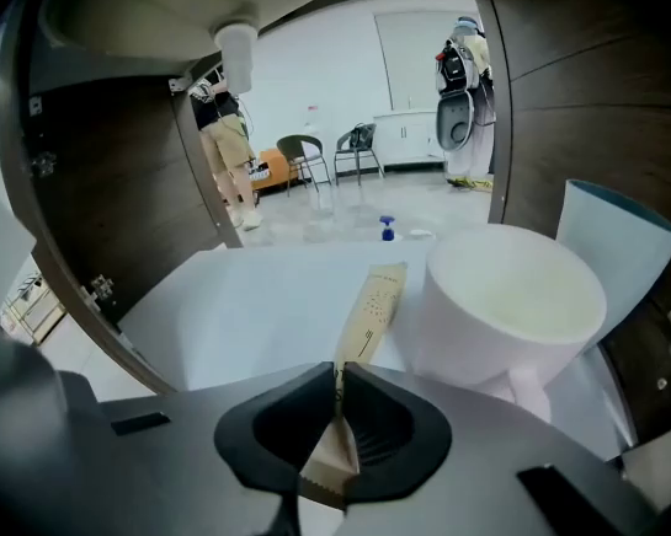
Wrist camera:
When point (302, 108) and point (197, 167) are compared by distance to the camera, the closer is point (197, 167).
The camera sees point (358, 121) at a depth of 2.29 metres.
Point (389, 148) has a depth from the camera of 2.03 metres.
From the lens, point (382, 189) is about 1.61 metres away.
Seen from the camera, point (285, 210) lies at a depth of 1.67 metres.
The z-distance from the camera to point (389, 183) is 1.79 metres.
